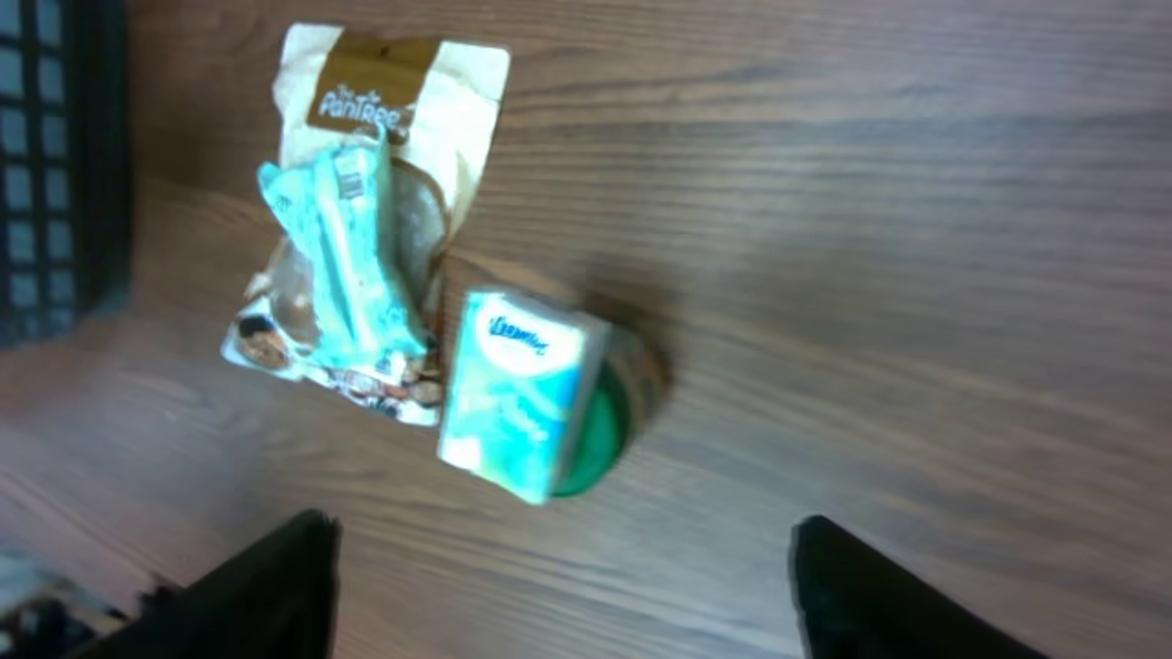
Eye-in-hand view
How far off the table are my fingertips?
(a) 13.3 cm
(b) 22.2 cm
(b)
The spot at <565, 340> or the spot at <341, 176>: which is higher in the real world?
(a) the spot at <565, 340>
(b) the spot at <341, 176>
(a)
